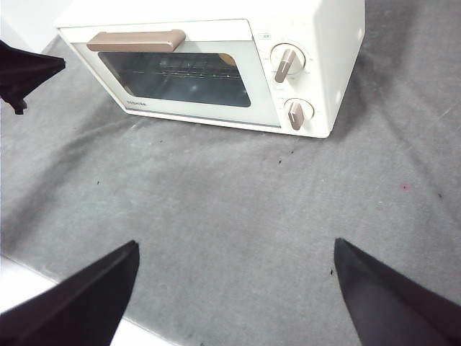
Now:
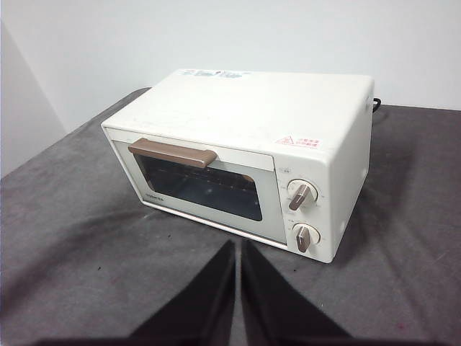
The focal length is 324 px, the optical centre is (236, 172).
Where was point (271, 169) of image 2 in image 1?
[248, 38]
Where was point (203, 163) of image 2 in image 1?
[171, 46]
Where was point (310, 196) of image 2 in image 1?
[297, 63]
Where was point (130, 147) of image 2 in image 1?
[88, 44]
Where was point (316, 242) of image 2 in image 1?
[310, 117]
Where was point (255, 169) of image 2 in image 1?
[231, 42]
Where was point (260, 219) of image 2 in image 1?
[249, 104]
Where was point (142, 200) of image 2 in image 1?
[125, 108]
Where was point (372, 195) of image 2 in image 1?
[370, 61]
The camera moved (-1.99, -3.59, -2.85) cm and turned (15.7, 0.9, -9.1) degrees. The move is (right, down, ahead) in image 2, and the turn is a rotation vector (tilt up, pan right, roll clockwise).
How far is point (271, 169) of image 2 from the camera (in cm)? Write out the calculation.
Same point in image 1: (248, 38)
Lens distortion: small
Without the rotation = (248, 38) rotated by (-15.7, -0.9, 9.1) degrees = (255, 136)
Disparity in y = 136 - 169 = -33 px
Pixels from centre = 136 - 172 = -36 px
Depth = (focal length × move down - pixels from centre × move ahead) / disparity = (324 × (-3.59) - (-36) × (-2.85)) / (-33) = (-1163.16 - 102.6) / (-33) = -1265.76 / (-33) = 38.4 cm
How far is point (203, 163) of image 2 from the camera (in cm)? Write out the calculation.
Same point in image 1: (171, 46)
Lens distortion: small
Without the rotation = (171, 46) rotated by (-15.7, -0.9, 9.1) degrees = (183, 132)
Disparity in y = 132 - 163 = -31 px
Pixels from centre = 132 - 172 = -40 px
Depth = (focal length × move down - pixels from centre × move ahead) / disparity = (324 × (-3.59) - (-40) × (-2.85)) / (-31) = (-1163.16 - 114) / (-31) = -1277.16 / (-31) = 41.2 cm
